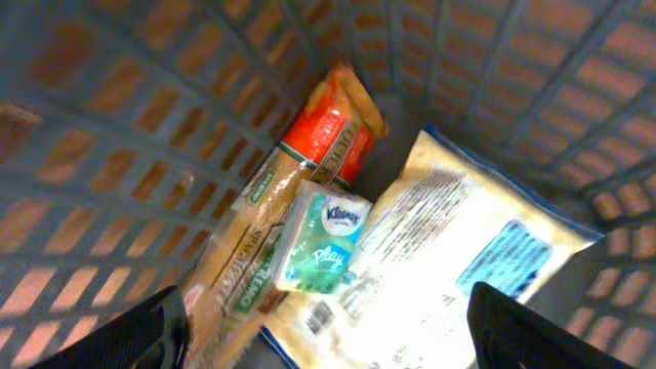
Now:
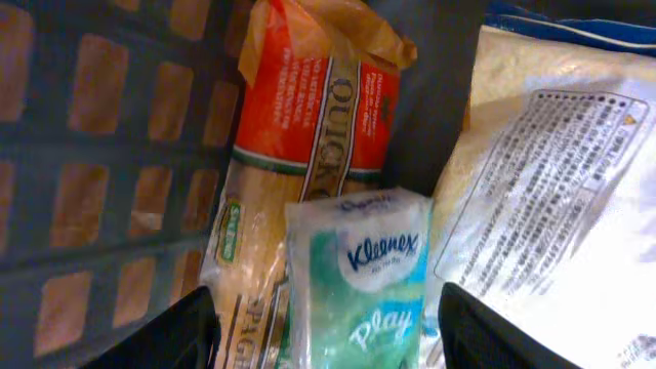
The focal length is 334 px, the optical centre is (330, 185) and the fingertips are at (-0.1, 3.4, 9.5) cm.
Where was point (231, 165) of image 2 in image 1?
[276, 150]
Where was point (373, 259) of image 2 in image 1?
[337, 217]
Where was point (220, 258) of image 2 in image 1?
[249, 199]
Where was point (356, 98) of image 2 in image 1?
[351, 142]
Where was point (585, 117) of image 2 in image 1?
[449, 186]
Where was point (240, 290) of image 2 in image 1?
[251, 222]
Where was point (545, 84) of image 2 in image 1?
[439, 167]
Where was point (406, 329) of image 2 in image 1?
[338, 265]
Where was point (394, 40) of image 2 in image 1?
[379, 121]
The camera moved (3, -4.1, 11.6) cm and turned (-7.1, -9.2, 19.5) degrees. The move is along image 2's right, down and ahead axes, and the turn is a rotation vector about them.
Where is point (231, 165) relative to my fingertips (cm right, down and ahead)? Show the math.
Match in image 1: (276, 150)
Lens distortion: small
With the camera's turn undone = (276, 150) rotated by (7.1, 9.2, -19.5) degrees = (313, 120)
Parallax in x = 313 − 231 = 82 px
Pixels from centre = 313 − 330 = -17 px
Depth = (focal length × move right − pixels from centre × move ahead) ÷ parallax = (334 × 3 − (-17) × 11.6) ÷ 82 = (1002 − (-197.2)) ÷ 82 = 1199.2 ÷ 82 = 14.6 cm
Right of the camera = (x − centre x) × depth ÷ focal length = (231 − 330) × 14.6 ÷ 334 = -4.3 cm
Down from the camera = (y − centre y) × depth ÷ focal length = (165 − 185) × 14.6 ÷ 334 = -0.9 cm
From the fingertips = (right, down, depth) − fingertips = (-4.3, -0.9, 14.6) − (-0.1, 3.4, 9.5) = (-4.2, -4.3, 5.1) cm
Is that point where the fingertips would close? no
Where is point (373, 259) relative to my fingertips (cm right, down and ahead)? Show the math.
Match in image 1: (337, 217)
Lens distortion: small
With the camera's turn undone = (337, 217) rotated by (7.1, 9.2, -19.5) degrees = (394, 163)
Parallax in y = 163 − 259 = -96 px
Pixels from centre = 163 − 185 = -22 px
Depth = (focal length × move down − pixels from centre × move ahead) ÷ parallax = (334 × (-4.1) − (-22) × 11.6) ÷ (-96) = (-1369.4 − (-255.2)) ÷ (-96) = -1114.2 ÷ (-96) = 11.6 cm
Right of the camera = (x − centre x) × depth ÷ focal length = (373 − 330) × 11.6 ÷ 334 = 1.5 cm
Down from the camera = (y − centre y) × depth ÷ focal length = (259 − 185) × 11.6 ÷ 334 = 2.6 cm
From the fingertips = (right, down, depth) − fingertips = (1.5, 2.6, 11.6) − (-0.1, 3.4, 9.5) = (1.6, -0.8, 2.1) cm
Is that point where the fingertips would close? no
